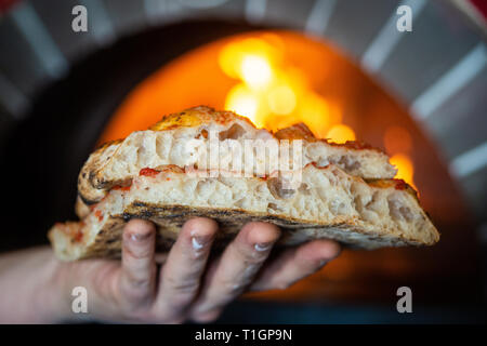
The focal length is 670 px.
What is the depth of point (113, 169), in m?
0.383
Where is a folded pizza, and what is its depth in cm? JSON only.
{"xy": [240, 198], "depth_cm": 37.6}
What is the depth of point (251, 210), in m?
0.376
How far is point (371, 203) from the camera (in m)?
0.396
